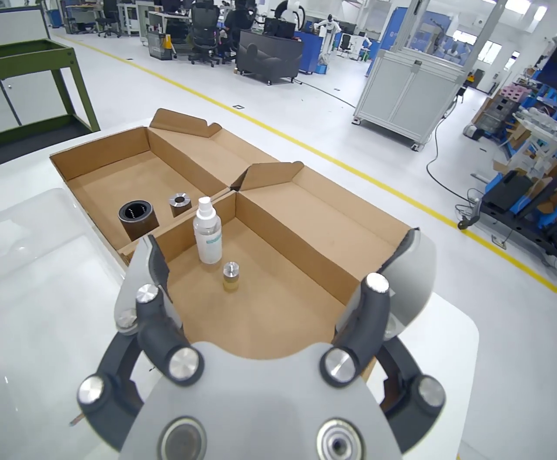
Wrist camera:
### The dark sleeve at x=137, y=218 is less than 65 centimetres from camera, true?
yes

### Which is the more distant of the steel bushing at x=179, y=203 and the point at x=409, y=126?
the point at x=409, y=126

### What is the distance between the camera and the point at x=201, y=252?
around 33.9 centimetres

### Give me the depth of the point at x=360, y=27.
around 578.1 centimetres

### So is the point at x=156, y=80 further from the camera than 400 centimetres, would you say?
no

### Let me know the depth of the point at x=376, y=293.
around 7.8 centimetres

